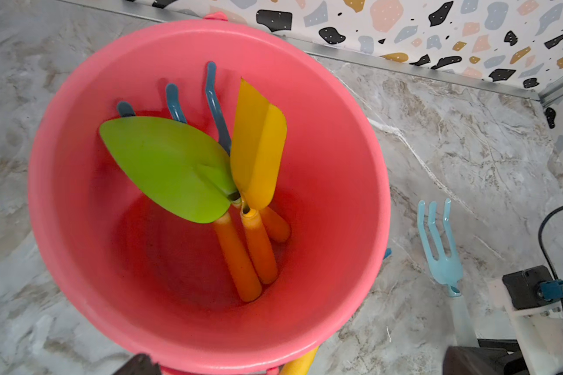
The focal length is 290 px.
Which is horizontally closer to the image's left edge, the green spade or the yellow shovel?
=> the green spade
Tapping the green spade on its left edge sends it which way, toward the centre or away from the centre of the image?
=> toward the centre
Reading the picture upward from its lower edge, which comes last, the dark-blue rake or the green spade?
=> the dark-blue rake
After rotating the image 180 degrees, would the green spade be shown lower than the dark-blue rake?
=> no
